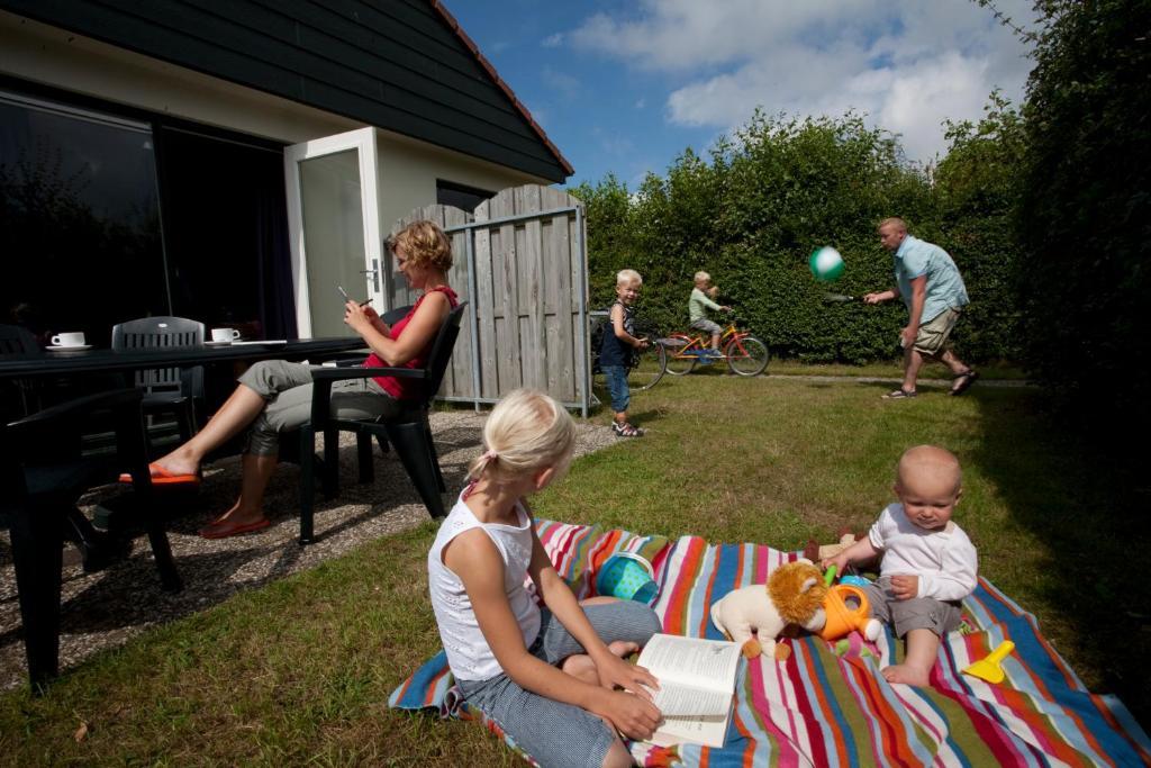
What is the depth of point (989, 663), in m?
1.739
